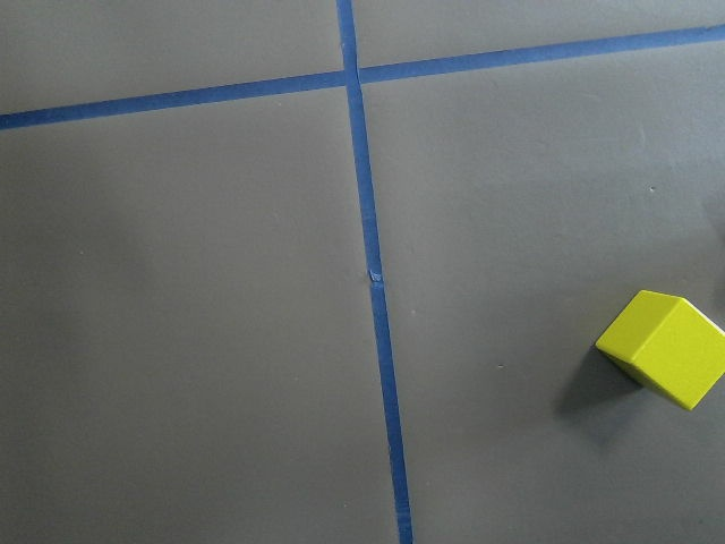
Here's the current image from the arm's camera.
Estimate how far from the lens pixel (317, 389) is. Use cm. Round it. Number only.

36

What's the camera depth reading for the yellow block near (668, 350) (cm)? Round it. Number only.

31

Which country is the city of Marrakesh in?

Morocco

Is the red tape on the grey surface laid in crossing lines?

The tape is laid in crossing lines, but it is blue rather than red.

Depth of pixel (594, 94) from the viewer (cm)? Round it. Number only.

35

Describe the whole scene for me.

A flat grey surface is marked with strips of blue tape that cross near the top. A yellow block sits at the right side and casts a soft shadow. The rest of the surface is mostly bare, with a few small specks.

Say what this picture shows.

The picture shows a yellow block on a grey surface marked with crossing lines of blue tape.

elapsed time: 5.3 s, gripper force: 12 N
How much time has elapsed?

5.3 s

